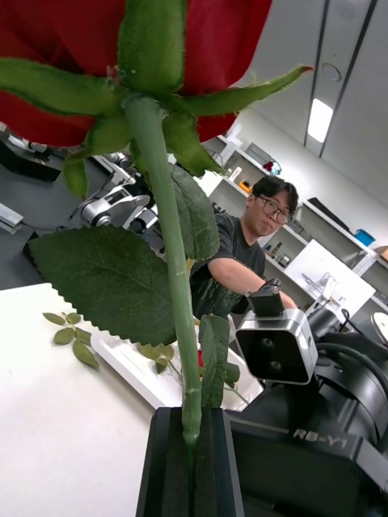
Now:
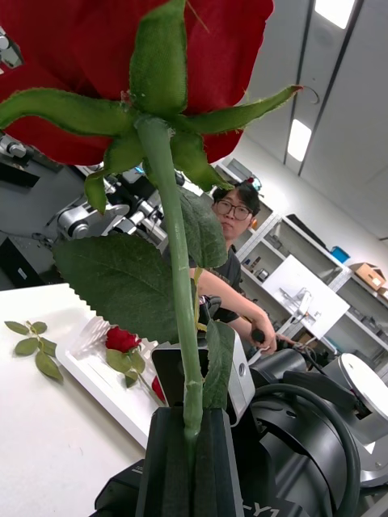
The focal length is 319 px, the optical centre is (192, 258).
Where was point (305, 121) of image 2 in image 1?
[327, 100]
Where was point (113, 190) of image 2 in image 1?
[133, 181]
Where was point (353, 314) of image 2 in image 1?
[379, 298]
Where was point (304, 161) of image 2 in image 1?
[325, 142]
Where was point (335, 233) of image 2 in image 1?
[359, 216]
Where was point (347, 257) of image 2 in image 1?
[373, 240]
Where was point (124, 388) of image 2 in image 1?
[155, 374]
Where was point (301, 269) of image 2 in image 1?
[324, 254]
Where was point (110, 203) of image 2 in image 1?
[131, 195]
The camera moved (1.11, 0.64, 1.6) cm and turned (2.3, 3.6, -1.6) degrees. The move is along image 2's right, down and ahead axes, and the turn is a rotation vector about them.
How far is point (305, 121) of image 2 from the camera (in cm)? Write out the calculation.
Same point in image 1: (327, 100)
Lens distortion: small
Without the rotation = (327, 100) rotated by (-2.3, -3.6, 1.6) degrees = (306, 123)
Shift in y = 123 − 121 = 2 px, too small to triangulate
Depth ≈ 395.4 cm
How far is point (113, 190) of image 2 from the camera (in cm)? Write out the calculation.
Same point in image 1: (133, 181)
Lens distortion: small
Without the rotation = (133, 181) rotated by (-2.3, -3.6, 1.6) degrees = (115, 192)
Shift in x = 115 − 113 = 2 px, too small to triangulate
Depth ≈ 224.1 cm
